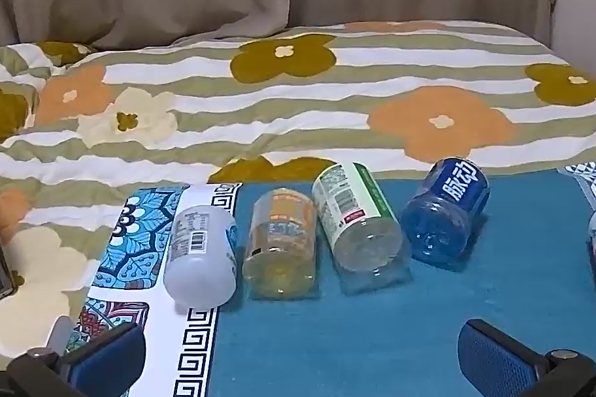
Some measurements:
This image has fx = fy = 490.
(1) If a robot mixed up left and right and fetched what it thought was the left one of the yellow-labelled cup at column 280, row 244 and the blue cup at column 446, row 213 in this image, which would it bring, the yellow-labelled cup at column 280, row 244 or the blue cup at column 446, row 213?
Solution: The blue cup
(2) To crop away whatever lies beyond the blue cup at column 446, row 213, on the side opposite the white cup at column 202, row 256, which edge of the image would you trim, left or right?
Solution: Right
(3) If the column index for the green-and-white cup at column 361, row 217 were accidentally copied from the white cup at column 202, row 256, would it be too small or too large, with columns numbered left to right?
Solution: Too small
